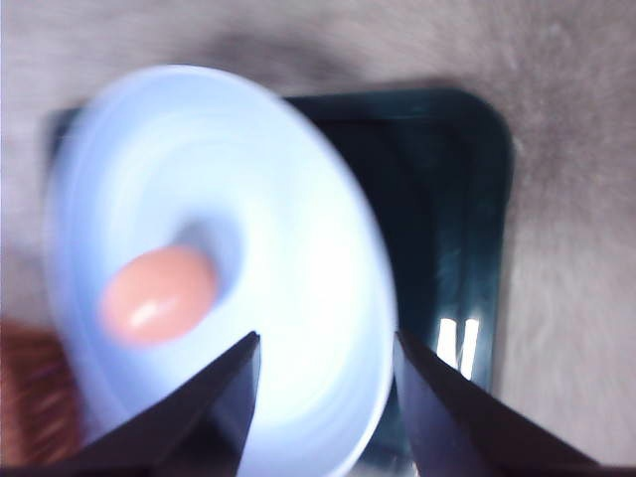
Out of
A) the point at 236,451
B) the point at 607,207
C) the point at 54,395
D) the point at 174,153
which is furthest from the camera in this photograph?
the point at 54,395

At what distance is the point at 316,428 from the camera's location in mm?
196

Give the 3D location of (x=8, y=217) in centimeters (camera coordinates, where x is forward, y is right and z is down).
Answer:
(32.5, -22.9, -1.5)

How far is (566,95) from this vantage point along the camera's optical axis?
14.3 centimetres

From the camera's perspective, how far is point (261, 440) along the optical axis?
0.215m

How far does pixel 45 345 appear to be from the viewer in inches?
12.07

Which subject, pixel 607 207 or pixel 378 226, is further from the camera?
pixel 378 226

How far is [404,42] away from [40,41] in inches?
9.20

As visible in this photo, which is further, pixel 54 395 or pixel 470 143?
pixel 54 395

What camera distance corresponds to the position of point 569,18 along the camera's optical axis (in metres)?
0.138

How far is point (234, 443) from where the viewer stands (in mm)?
96

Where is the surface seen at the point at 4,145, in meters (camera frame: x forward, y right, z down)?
(0.312, -0.223, -0.064)

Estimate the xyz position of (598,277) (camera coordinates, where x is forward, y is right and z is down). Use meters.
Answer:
(0.148, 0.089, 0.013)

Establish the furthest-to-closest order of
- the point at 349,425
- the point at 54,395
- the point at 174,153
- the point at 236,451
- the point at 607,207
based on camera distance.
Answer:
the point at 54,395 → the point at 174,153 → the point at 349,425 → the point at 607,207 → the point at 236,451

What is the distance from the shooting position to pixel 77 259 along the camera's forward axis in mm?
252

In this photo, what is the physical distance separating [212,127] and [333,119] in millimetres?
54

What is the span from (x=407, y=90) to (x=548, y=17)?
0.048m

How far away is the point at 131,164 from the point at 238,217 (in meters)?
0.065

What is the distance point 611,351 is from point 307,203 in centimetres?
11.9

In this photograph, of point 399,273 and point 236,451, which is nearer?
point 236,451

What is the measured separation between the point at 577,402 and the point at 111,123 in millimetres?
222

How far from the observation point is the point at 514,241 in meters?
0.158

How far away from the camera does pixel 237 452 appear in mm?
100
